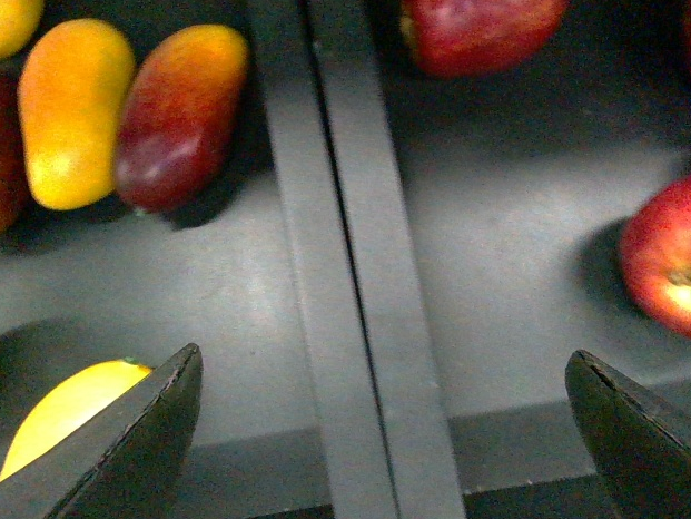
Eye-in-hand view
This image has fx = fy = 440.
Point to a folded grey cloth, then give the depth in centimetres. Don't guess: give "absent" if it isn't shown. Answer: absent
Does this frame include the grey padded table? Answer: Nope
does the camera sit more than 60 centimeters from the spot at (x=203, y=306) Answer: Nope
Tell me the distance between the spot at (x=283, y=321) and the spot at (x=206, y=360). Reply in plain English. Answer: It comes to 5.2 centimeters.
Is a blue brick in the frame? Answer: Nope
